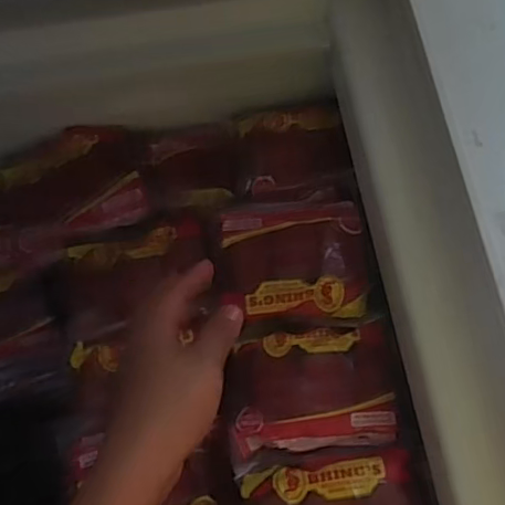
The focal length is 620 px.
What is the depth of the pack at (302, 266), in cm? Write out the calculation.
Edges: (214, 260), (370, 260)
Physical size: about 12.8 cm
Size in pixels = 370 - 214 = 156 px
Distance = focal length * physical size / size in pixels = 620 * 12.8 / 156 = 50.9 cm
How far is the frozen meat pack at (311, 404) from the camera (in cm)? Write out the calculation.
Edges: (225, 410), (394, 381)
Physical size: about 13.0 cm
Size in pixels = sqrt((394 - 225)^2 + (410 - 381)^2) = 171 px
Distance = focal length * physical size / size in pixels = 620 * 13.0 / 171 = 47.1 cm
